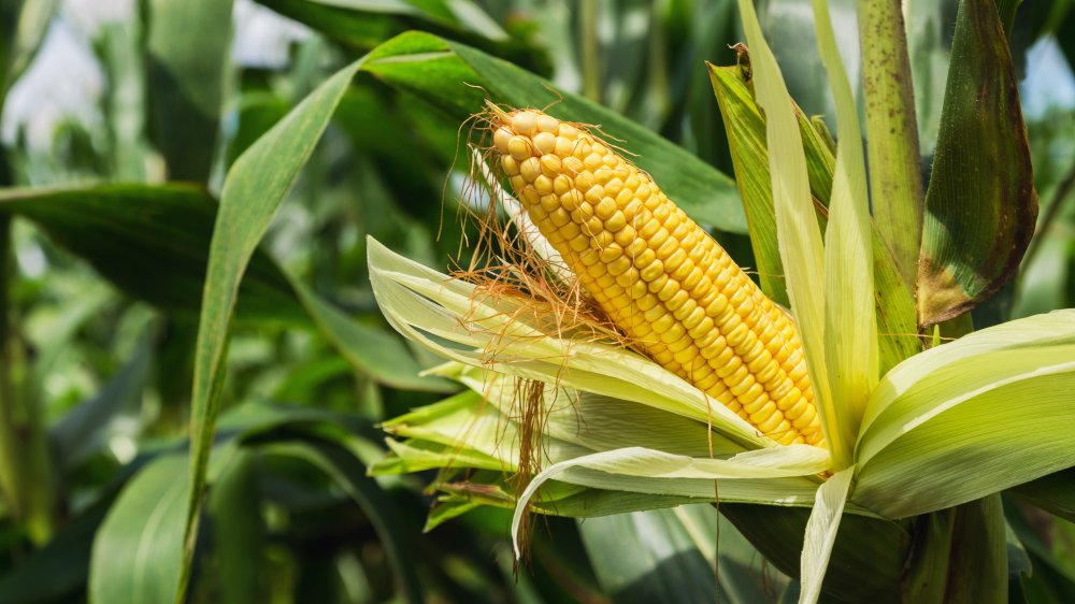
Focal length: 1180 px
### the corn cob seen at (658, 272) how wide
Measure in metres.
0.047

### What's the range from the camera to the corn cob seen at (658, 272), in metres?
0.429

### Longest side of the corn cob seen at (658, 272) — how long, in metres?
0.174

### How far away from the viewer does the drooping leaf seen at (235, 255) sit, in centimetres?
47.7

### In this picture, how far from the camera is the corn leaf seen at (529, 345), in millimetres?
447

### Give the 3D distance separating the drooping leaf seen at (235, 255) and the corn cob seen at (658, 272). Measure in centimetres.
17.2

